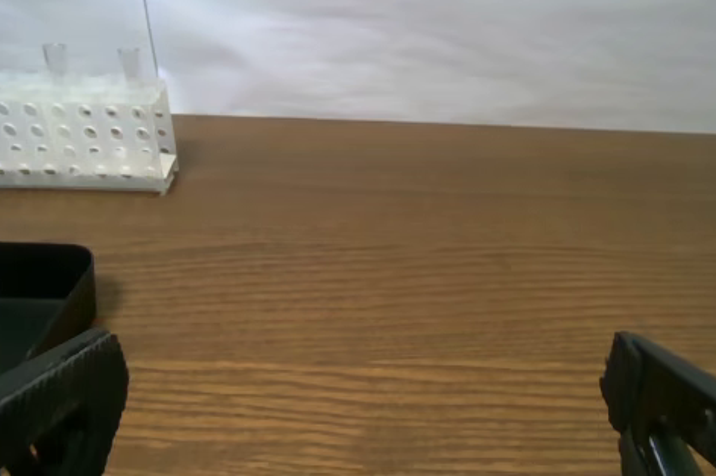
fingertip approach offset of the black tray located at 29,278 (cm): 18.8
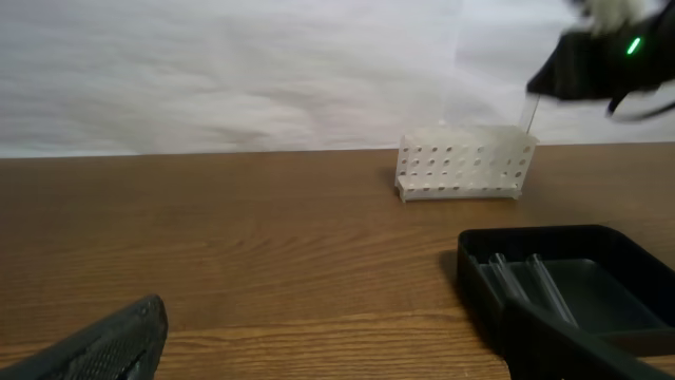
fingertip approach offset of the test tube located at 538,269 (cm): 23.2
